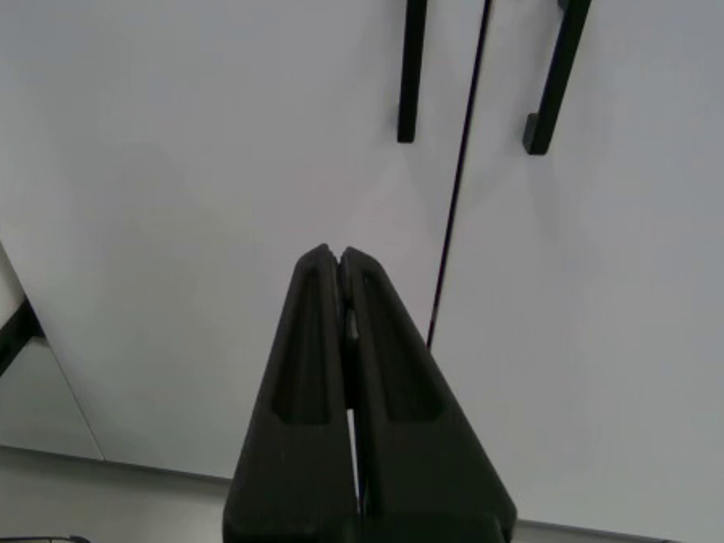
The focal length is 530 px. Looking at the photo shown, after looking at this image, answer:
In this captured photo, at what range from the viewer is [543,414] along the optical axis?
52.3cm

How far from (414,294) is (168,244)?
8.18 inches

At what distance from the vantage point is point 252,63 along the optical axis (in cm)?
33.0

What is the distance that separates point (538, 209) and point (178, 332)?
332 millimetres

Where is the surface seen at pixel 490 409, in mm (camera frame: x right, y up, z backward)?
(121, -134, -524)

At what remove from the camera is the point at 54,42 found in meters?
0.325

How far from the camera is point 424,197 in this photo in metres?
0.385

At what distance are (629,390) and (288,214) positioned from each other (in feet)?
1.119

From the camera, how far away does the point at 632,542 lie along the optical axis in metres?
0.694

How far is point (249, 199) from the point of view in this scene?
0.393 metres

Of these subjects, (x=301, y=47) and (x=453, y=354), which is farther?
(x=453, y=354)

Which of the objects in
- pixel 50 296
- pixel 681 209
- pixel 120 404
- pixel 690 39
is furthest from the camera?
pixel 120 404

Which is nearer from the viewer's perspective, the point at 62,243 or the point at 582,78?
the point at 582,78

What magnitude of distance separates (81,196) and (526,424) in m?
0.457

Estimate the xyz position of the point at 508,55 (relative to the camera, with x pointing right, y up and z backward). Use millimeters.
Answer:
(85, 128, -326)

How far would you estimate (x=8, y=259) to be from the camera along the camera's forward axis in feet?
1.473

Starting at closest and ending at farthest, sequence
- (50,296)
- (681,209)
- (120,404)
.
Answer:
(681,209) < (50,296) < (120,404)

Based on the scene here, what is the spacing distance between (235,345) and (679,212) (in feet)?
1.215

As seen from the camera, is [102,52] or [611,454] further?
[611,454]

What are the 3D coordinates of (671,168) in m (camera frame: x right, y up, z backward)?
(0.198, 0.066, -0.365)

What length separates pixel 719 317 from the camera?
43.9 cm

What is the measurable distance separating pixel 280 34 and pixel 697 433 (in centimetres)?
50.9

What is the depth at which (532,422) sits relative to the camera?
0.531 metres
